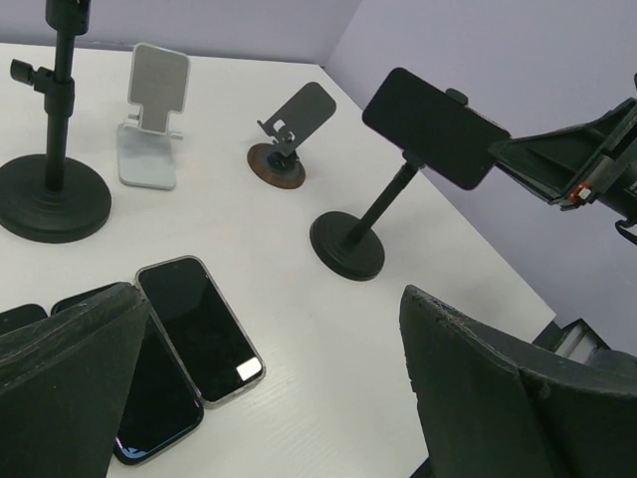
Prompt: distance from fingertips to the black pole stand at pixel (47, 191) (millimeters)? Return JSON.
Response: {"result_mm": 365}

